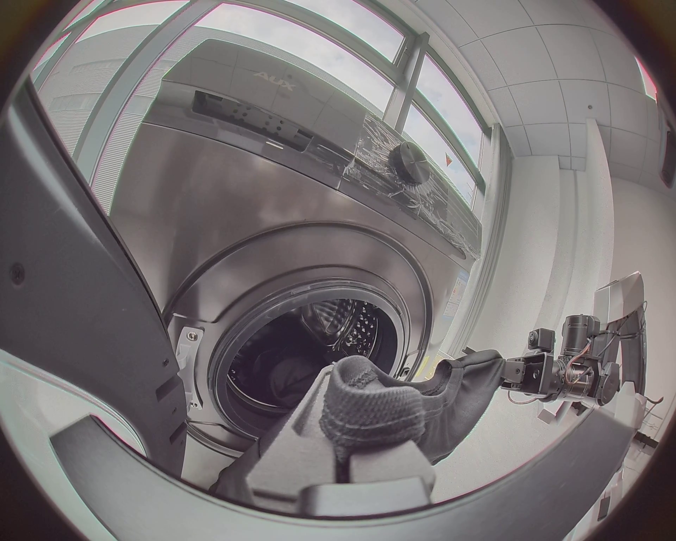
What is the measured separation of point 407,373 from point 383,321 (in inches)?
6.19

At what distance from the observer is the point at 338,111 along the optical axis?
156 millimetres

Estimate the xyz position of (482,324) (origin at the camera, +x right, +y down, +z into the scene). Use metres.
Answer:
(1.805, 0.684, 1.850)

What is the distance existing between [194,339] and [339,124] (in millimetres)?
274

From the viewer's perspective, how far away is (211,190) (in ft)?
0.435

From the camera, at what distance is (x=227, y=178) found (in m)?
0.135

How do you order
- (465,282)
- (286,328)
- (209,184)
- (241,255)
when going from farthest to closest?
1. (286,328)
2. (465,282)
3. (241,255)
4. (209,184)

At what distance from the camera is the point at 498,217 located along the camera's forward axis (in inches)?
62.50

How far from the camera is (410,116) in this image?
40.86 inches

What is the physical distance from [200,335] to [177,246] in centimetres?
9.6

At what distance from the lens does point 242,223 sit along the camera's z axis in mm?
153

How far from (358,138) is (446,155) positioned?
5.791 feet

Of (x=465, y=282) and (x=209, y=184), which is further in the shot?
(x=465, y=282)

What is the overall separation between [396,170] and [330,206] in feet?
0.326

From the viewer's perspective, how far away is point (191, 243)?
136 mm

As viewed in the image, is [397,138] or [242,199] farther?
[397,138]

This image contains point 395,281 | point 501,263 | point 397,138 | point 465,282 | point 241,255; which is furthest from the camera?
point 501,263

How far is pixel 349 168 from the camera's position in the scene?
17.6 cm

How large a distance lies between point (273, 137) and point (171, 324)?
0.690 feet

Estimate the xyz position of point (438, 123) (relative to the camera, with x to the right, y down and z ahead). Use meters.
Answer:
(0.837, -1.212, 1.137)

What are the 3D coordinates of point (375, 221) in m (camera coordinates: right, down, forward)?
(0.046, -0.058, 0.214)

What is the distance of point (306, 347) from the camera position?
1.497 feet

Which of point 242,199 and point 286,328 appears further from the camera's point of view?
point 286,328
